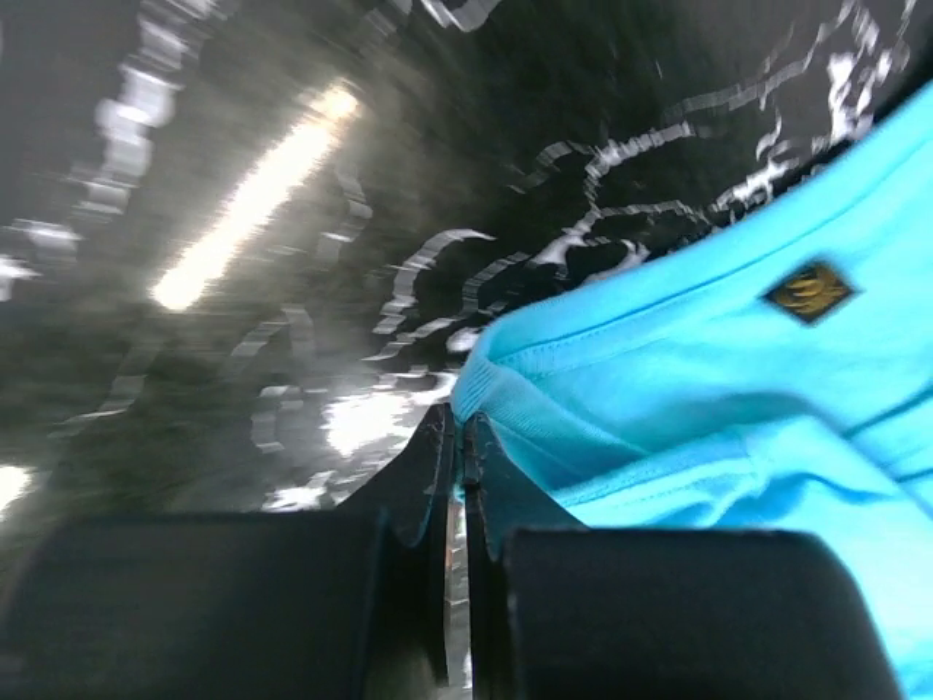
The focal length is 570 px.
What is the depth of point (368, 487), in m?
0.093
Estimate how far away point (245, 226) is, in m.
0.148
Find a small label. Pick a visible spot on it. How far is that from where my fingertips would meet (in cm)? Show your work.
Where the fingertips would meet: pixel (461, 429), depth ≈ 14.9 cm
Small label: pixel (814, 290), depth ≈ 14.6 cm
Forward = object depth - fingertip depth = 14.6 - 14.9 = -0.3 cm
Right of the fingertips ≈ 9.2 cm
Down from the fingertips ≈ -3.6 cm
Total distance = √(forward² + right² + down²) = √((-0.3)² + 9.2² + (-3.6)²) = 9.9 cm
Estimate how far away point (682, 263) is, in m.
0.142
